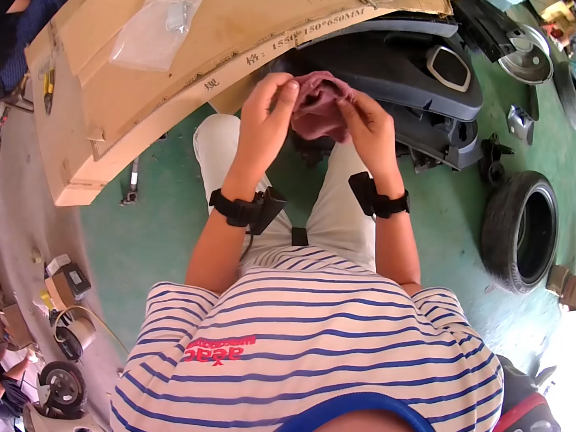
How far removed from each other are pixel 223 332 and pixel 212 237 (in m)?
0.166

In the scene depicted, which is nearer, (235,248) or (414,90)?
(235,248)

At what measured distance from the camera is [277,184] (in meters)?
0.938

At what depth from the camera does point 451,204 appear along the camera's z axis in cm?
97.0

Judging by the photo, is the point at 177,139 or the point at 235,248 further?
the point at 177,139

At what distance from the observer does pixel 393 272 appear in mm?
369

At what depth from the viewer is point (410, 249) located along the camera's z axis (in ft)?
1.189

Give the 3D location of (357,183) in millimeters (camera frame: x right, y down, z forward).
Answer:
(111, -51, 387)

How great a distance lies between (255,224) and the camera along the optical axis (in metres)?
0.359

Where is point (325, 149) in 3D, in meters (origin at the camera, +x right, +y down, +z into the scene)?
(0.128, -0.228, 0.834)

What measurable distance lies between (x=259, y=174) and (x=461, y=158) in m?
0.832

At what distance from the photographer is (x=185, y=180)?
0.929 meters

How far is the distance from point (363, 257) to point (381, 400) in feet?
1.304

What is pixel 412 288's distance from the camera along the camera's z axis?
1.209 feet

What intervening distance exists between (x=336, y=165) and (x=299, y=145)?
0.307 m

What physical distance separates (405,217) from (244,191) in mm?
239

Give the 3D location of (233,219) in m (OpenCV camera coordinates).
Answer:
(-0.069, 0.004, 0.313)

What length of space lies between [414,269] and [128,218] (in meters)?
1.054

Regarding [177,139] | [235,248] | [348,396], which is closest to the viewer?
[348,396]

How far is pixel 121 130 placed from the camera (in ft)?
1.424

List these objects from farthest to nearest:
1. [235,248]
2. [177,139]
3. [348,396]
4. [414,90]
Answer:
[177,139] → [414,90] → [235,248] → [348,396]

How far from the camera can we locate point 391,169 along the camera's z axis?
1.023ft

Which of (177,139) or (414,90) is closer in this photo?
(414,90)
